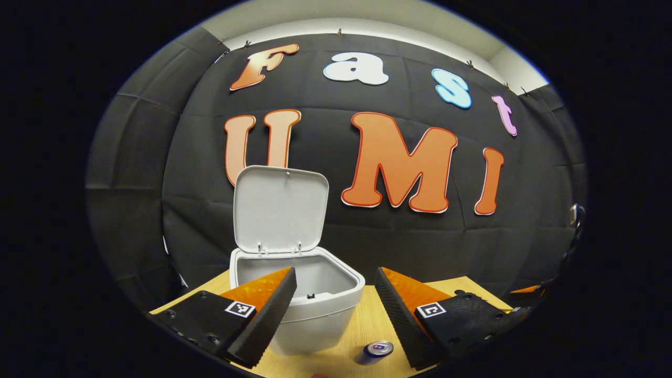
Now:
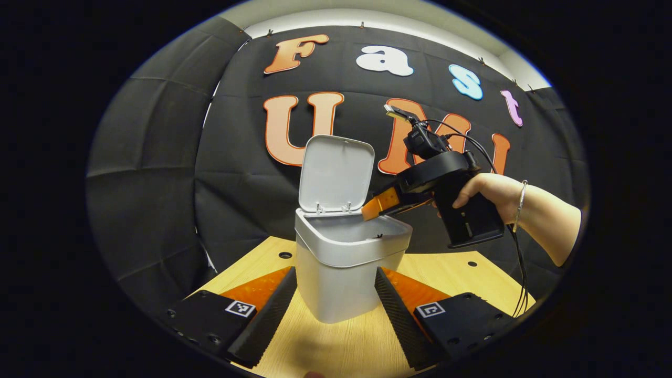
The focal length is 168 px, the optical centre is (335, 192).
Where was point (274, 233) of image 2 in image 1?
hidden
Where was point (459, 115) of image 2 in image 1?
[442, 128]
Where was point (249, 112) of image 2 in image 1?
[212, 133]
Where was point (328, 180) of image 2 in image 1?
[269, 218]
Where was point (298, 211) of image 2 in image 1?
[235, 252]
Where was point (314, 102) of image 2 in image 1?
[270, 122]
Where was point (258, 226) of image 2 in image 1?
[223, 251]
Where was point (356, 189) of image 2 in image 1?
[306, 227]
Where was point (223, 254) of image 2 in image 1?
[192, 275]
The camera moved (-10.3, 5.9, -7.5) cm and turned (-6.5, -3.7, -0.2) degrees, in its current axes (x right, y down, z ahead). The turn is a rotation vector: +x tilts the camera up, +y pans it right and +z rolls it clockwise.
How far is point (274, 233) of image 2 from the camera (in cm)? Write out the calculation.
Match in image 1: hidden, so can't triangulate
Depth by eye ≈ 72.4 cm
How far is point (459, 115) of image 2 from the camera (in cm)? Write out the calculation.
Match in image 1: (442, 128)
Lens distortion: too large to triangulate
Depth by eye ≈ 47.8 cm
